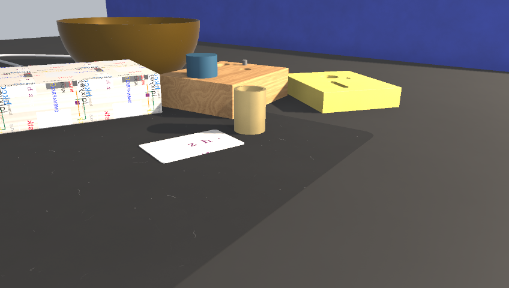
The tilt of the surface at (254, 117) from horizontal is 90 deg.
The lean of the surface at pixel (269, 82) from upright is 0 deg.
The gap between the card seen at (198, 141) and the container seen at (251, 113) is 1.3 centimeters.
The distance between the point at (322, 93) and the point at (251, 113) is 12.6 centimeters.
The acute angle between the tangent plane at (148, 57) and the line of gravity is 25 deg.
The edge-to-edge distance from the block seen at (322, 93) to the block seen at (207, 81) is 0.6 centimeters.
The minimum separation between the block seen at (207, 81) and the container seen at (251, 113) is 2.8 centimeters.
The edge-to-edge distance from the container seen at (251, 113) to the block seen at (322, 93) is 9.8 centimeters.
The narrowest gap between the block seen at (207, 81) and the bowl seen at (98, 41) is 7.4 centimeters.
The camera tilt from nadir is 70 deg.
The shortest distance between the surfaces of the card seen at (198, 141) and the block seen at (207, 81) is 4.5 centimeters.
